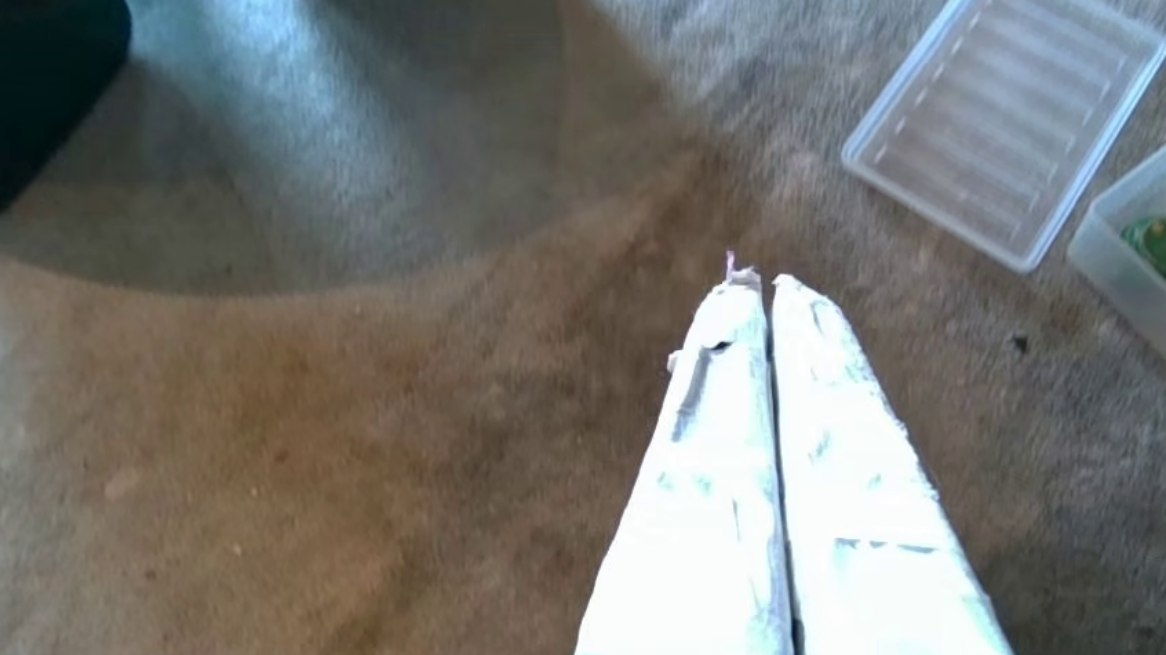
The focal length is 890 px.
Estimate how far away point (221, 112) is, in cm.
78.6
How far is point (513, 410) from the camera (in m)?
0.70
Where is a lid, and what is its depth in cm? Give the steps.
Location: (987, 130)
Endpoints: (916, 47), (1100, 160)
Size in the image = √((1100 - 916)² + (160 - 47)²) = 216 px
True size ≈ 18.8 cm
Distance = focal length × true size / size in the image = 890 × 18.8 / 216 = 77.5 cm
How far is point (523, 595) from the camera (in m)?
0.66
